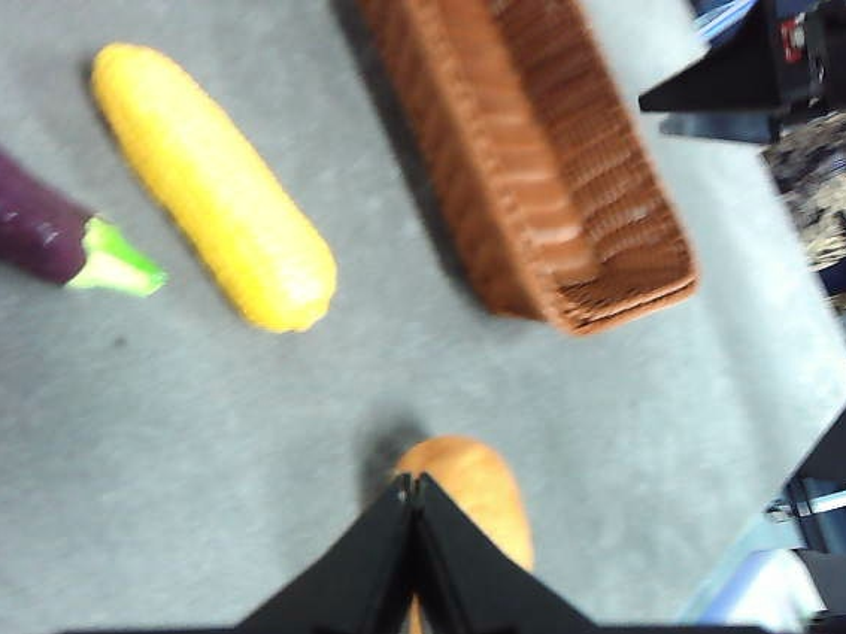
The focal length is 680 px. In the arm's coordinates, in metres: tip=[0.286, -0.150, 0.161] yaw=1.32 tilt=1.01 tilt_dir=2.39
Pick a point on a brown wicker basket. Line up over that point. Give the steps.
Brown wicker basket: at (561, 220)
Where the gripper would land: (156, 595)
Offset right in the picture ≈ 0.243 m
Offset up in the picture ≈ 0.278 m
Picture right, in the arm's axes = (cos(yaw), sin(yaw)) = (cos(1.32), sin(1.32)) = (0.248, 0.969)
Picture up, in the arm's axes = (-sin(yaw), cos(yaw)) = (-0.969, 0.248)
Move = offset right × picture right + offset up × picture up = 0.243 × (0.248, 0.969) + 0.278 × (-0.969, 0.248) = (-0.209, 0.304) m
Goal = tip + move = (0.286, -0.150) + (-0.209, 0.304) = (0.077, 0.154) m
Length of the move = √((-0.209)² + 0.304²) = 0.369 m
Lined up already (within 0.02 m)? 0.369 ≥ 0.02, so no
